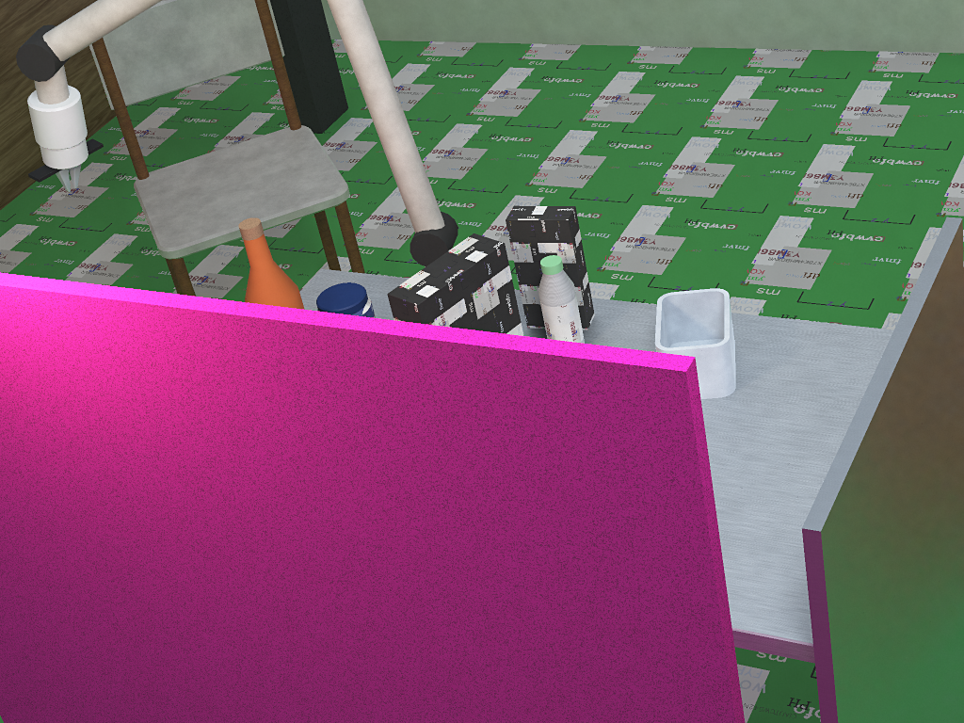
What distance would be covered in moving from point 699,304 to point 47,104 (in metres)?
0.969

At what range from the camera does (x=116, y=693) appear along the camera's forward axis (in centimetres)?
196.1

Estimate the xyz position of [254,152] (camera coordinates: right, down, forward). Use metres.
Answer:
(-0.536, -0.491, 3.867)

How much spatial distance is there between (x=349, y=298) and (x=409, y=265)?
187.9cm

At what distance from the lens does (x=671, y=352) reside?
2144mm

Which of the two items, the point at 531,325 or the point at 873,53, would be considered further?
the point at 873,53

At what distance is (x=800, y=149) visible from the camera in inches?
171.00

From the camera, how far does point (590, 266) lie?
405.4cm

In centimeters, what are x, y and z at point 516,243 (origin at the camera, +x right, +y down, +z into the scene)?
(4.8, -16.7, 231.5)

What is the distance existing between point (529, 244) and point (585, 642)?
0.902m

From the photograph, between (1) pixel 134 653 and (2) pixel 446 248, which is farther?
(2) pixel 446 248

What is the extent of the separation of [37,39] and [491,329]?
753 millimetres

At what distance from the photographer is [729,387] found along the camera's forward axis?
217.2 cm

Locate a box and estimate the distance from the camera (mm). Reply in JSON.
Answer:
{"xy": [541, 242], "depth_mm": 2300}

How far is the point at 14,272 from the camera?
4.596 meters

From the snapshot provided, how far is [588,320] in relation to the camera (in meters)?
2.369

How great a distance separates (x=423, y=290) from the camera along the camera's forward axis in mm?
2160

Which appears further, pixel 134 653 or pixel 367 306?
pixel 367 306
